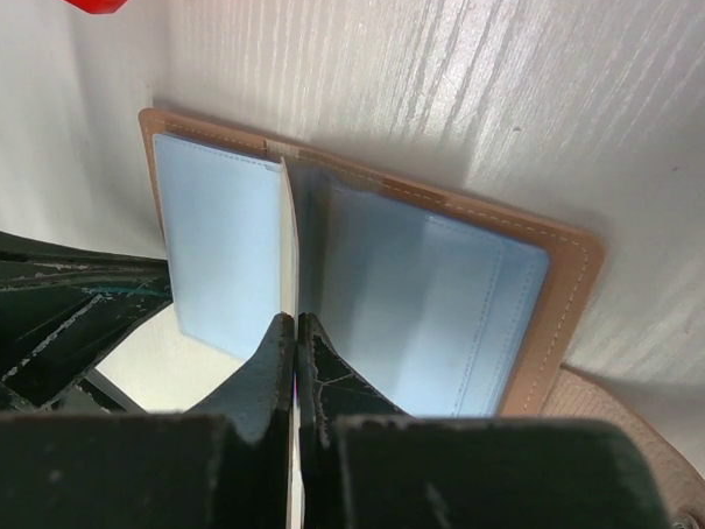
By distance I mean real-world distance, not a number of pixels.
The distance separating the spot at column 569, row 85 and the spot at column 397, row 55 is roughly 42 mm.
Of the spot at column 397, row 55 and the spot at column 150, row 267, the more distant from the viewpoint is the spot at column 150, row 267.
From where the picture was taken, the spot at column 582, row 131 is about 118 mm away.
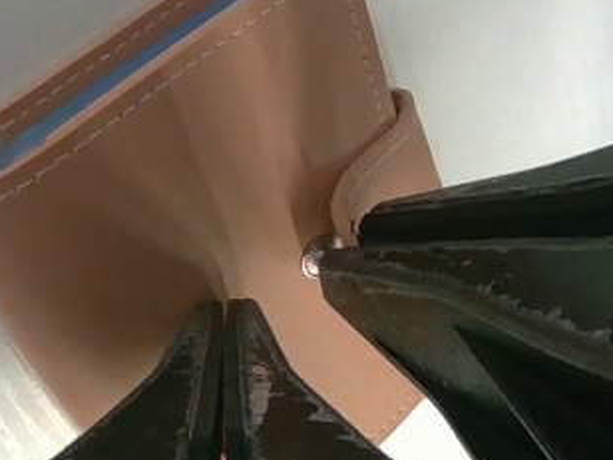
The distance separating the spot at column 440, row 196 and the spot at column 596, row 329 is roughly 55 mm.
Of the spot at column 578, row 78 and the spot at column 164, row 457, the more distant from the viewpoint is the spot at column 578, row 78.
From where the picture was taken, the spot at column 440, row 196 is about 135 mm away.
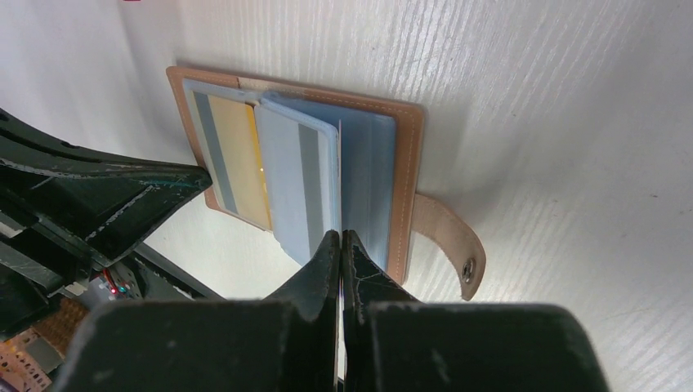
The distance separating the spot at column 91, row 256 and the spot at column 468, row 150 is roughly 221 mm.
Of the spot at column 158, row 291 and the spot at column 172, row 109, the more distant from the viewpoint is the spot at column 158, row 291.
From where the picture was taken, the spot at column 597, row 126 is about 117 mm away.
